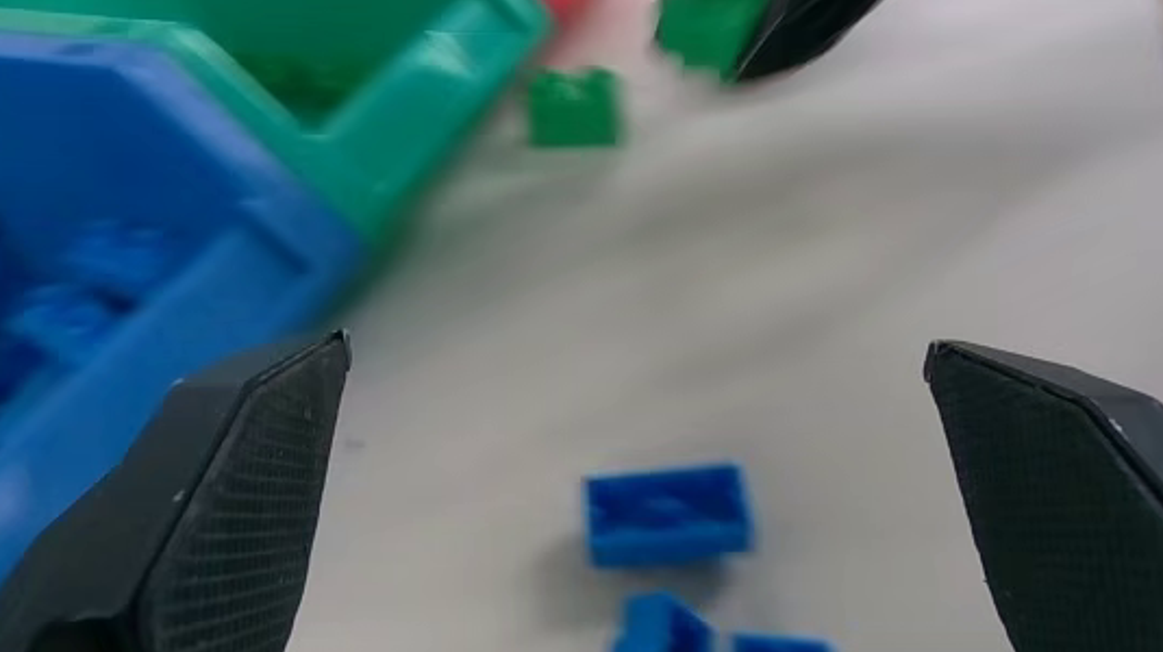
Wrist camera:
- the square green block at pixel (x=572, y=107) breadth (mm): 30
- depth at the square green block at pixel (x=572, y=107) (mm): 278
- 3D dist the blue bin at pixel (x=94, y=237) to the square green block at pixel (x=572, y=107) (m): 0.14
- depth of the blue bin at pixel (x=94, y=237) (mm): 220
